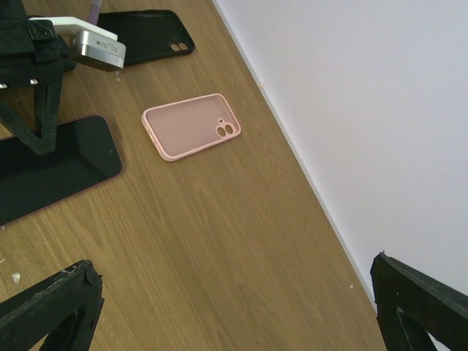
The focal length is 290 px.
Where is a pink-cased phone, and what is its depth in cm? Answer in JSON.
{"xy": [183, 128], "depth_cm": 40.4}
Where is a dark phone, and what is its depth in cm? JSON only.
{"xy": [34, 182], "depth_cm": 27.2}
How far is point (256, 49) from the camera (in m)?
0.55
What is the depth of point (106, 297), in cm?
28.2
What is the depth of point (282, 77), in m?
0.54
